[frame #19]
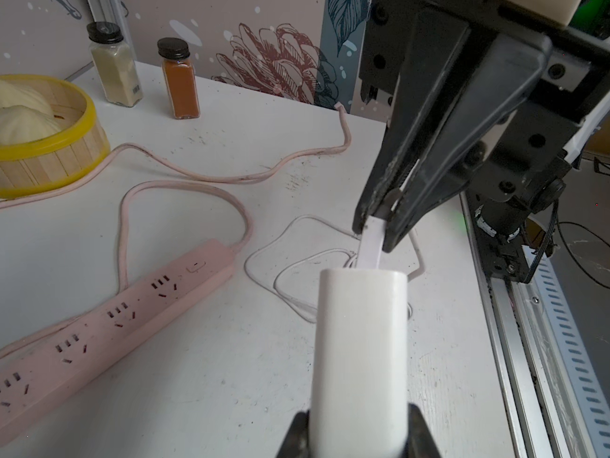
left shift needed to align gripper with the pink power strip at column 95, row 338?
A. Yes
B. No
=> A.
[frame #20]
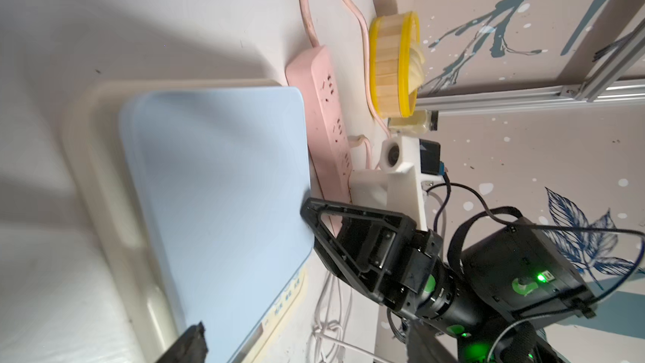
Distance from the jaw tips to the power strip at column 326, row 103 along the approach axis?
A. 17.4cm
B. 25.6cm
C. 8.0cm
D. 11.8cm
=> A.
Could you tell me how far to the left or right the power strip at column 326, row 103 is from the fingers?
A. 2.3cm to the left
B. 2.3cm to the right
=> B.
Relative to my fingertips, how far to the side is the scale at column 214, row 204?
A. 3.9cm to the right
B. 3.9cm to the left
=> B.
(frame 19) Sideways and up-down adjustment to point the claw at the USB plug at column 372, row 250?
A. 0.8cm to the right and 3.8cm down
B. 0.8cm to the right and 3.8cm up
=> B.
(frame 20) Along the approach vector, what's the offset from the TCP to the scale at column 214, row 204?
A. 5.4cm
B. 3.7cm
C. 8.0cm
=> B.
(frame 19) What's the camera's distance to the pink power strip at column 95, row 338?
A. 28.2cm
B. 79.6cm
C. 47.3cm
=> A.
